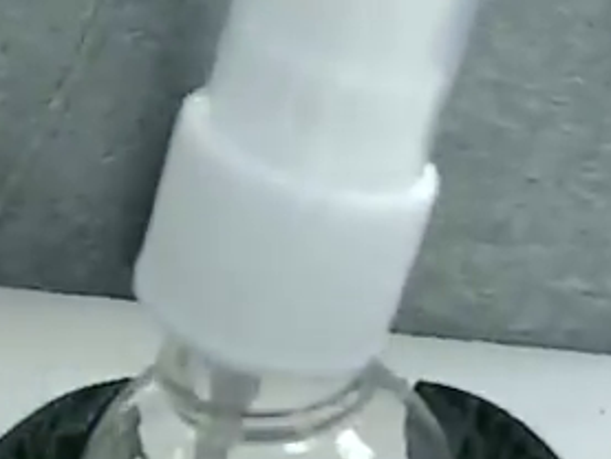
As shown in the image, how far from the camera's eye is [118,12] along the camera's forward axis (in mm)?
332

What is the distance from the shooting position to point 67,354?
1.140 feet

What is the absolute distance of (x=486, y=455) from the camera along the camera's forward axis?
11.0 centimetres

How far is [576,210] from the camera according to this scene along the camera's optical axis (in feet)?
1.060

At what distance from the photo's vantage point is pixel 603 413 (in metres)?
0.320

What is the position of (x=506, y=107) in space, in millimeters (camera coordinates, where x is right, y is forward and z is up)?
(62, 313, 38)

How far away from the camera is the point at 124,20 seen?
0.333m

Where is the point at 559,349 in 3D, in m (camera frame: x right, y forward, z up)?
(0.088, 0.346, -0.042)

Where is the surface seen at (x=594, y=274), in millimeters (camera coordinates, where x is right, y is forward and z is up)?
(95, 330, -15)

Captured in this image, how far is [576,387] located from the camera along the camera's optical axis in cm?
33.1

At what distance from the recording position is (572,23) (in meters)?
0.301

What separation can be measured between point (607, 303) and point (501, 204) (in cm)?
5.0

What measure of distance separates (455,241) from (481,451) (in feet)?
0.734

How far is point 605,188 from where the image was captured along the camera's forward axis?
1.047 ft
